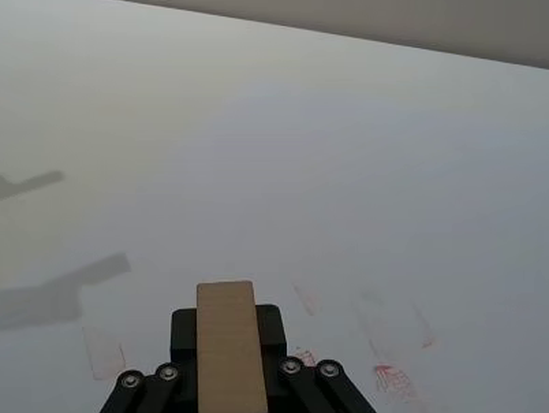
Q1. What distance separates the stamp at pixel (230, 352) from the camera? Answer in a sentence.
A1. The estimated depth of the stamp at pixel (230, 352) from the camera is 14.8cm.

Q2. Figure out whether the point at (100, 237) or the point at (355, 63) is nearer the camera. Answer in a sentence.
A2. Out of the point at (355, 63) and the point at (100, 237), closest to the camera is the point at (100, 237).

Q3. The point at (486, 190) is it farther from camera than the point at (516, 354)? (yes/no)
A3. Yes

Q4. If I'm looking through this camera, how far away is the point at (511, 327)? Answer in a sentence.
A4. Seen from the camera, the point at (511, 327) lies at a depth of 21.7cm.

Q5. How far back from the lens is the point at (160, 341)? Answer in a sentence.
A5. The distance from the camera to the point at (160, 341) is 19.8cm.

Q6. distance camera the point at (142, 302)
Answer in a sentence.
A6. The picture puts the point at (142, 302) at a depth of 21.2cm.

